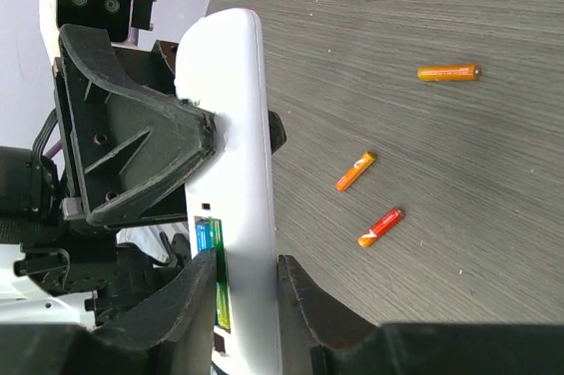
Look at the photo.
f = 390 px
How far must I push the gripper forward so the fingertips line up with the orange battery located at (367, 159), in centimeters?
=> 16.0 centimeters
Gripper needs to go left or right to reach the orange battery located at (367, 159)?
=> right
